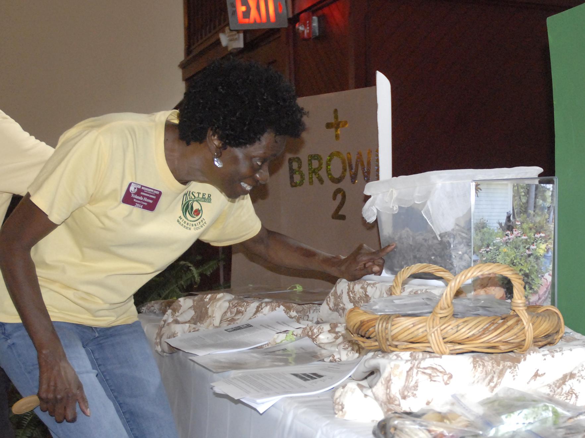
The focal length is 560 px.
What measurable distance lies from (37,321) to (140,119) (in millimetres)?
461

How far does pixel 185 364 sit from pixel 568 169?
0.95m

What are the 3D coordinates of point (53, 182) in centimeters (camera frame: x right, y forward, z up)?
(-44, 104, 7)

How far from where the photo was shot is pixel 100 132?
1.10 metres

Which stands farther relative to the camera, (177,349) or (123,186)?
(177,349)

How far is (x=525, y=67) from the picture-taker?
312 centimetres

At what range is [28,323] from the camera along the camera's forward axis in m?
1.05

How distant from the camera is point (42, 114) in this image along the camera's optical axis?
4.81 m

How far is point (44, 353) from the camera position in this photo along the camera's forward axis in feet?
3.45

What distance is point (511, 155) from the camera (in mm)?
3125

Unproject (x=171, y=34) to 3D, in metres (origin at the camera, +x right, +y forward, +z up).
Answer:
(-1.09, 5.06, 1.66)

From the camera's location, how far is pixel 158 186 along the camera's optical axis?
1204 millimetres

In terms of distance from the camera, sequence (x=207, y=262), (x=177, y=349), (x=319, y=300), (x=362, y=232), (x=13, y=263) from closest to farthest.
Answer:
(x=13, y=263), (x=177, y=349), (x=319, y=300), (x=362, y=232), (x=207, y=262)

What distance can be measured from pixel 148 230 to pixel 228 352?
324mm

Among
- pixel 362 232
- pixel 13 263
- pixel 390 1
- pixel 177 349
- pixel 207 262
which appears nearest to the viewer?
pixel 13 263

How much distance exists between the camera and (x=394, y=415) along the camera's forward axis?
727 mm

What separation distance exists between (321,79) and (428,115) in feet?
2.01

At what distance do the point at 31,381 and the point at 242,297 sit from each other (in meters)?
0.68

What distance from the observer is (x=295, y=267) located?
5.25ft

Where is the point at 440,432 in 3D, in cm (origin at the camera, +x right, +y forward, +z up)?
(18, 68, -26)

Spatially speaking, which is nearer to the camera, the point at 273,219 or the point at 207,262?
the point at 273,219

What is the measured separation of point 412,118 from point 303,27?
2.67 ft

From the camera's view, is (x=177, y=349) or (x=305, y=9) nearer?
(x=177, y=349)
